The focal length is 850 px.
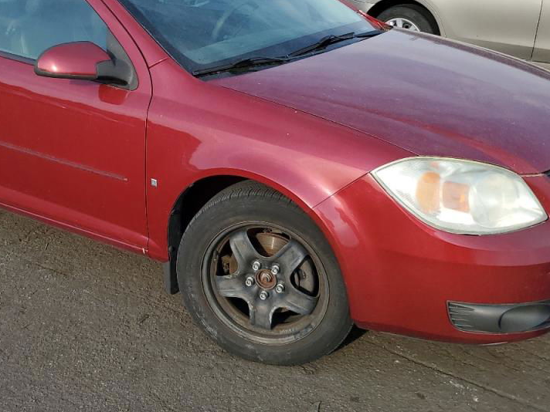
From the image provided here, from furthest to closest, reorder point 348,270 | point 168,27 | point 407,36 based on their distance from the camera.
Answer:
point 407,36 → point 168,27 → point 348,270

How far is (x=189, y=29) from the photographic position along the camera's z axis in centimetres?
354

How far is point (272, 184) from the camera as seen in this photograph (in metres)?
2.96

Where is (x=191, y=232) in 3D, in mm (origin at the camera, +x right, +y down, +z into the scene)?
(-315, 101, 3211)

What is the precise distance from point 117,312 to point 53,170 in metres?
0.67

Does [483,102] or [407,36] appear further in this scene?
[407,36]

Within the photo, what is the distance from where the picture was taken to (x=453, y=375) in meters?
3.22

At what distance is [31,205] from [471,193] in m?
2.01

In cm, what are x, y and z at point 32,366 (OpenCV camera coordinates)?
(-93, 62, 324)

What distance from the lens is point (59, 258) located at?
4174 millimetres

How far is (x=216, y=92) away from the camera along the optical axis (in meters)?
3.19

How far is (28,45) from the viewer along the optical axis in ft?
12.1

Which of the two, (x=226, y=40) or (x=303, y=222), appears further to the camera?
(x=226, y=40)

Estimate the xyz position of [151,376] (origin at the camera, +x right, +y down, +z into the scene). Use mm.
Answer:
(-462, 636, 3194)

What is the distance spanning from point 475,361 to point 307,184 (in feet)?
3.32

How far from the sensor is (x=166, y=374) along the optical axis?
3.20m

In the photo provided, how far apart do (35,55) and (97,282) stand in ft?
3.57

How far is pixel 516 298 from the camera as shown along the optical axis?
284 centimetres

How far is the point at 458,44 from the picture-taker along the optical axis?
4.22 metres

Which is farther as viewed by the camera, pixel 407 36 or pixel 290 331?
pixel 407 36

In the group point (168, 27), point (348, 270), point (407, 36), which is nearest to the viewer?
point (348, 270)

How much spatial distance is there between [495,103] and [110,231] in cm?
164

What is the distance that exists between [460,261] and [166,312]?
140cm
